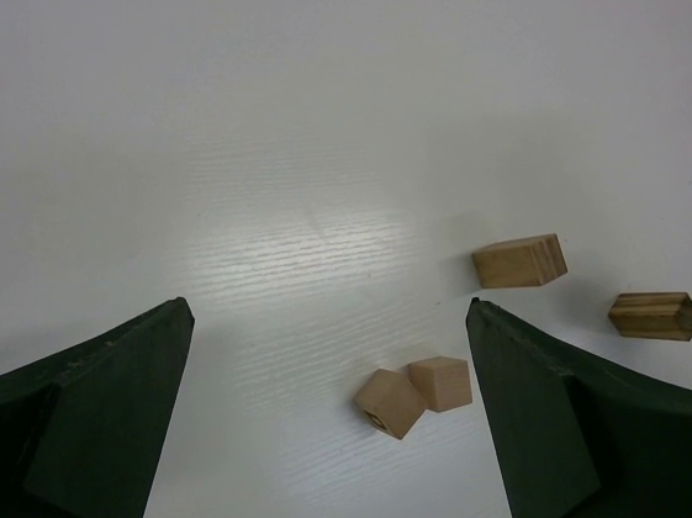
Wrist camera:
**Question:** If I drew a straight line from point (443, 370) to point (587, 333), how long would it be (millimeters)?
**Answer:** Around 182 millimeters, point to point.

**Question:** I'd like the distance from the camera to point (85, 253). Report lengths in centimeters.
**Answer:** About 26.1 centimeters.

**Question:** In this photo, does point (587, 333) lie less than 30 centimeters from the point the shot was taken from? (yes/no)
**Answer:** no

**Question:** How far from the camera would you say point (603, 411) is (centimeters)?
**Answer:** About 7.0 centimeters from the camera.

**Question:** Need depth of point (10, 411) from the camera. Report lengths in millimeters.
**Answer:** Its depth is about 72 millimeters.

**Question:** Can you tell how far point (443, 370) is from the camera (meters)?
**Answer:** About 0.321 meters.

